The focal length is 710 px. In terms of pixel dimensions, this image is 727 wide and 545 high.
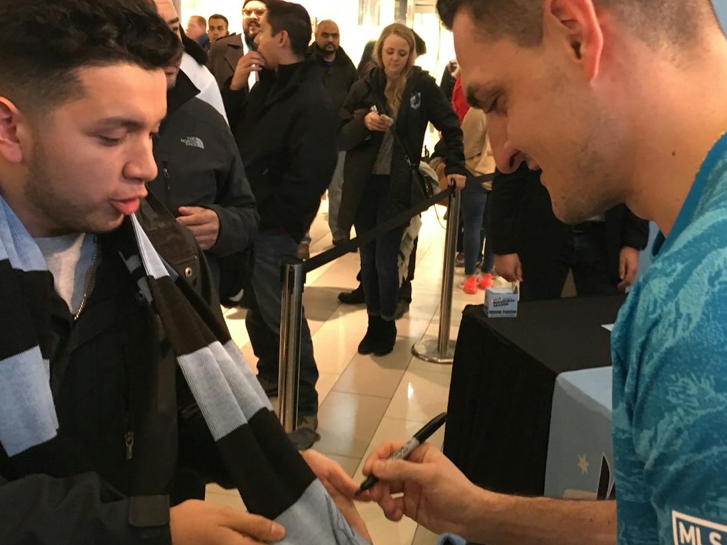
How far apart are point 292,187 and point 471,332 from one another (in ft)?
4.18

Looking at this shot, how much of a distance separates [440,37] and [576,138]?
11.5 m

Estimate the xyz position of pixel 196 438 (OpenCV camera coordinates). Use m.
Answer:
(-0.31, 0.31, 1.36)

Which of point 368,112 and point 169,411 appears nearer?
point 169,411

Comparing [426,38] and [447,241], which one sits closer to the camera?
[447,241]

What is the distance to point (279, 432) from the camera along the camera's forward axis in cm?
120

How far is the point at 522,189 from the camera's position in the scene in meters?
3.09

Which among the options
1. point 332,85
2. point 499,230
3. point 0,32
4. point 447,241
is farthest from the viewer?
point 332,85

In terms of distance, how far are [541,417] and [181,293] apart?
131 centimetres

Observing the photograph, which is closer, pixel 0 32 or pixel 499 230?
pixel 0 32

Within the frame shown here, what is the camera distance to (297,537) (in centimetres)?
113

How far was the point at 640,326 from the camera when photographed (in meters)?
0.67

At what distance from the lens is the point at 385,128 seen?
14.0ft

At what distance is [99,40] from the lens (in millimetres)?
1091

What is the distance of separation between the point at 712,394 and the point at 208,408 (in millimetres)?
814

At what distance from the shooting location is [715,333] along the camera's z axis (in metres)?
0.57

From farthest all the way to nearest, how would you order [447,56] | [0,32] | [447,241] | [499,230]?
[447,56] → [447,241] → [499,230] → [0,32]

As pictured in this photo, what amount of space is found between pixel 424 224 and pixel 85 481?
7.51m

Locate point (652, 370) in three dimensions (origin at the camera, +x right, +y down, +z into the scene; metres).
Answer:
(0.26, 0.09, 0.63)

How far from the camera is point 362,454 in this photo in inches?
128

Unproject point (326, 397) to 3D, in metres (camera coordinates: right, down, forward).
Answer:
(-0.20, 0.67, 3.83)

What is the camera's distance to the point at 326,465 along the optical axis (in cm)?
141

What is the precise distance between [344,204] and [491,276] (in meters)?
1.90
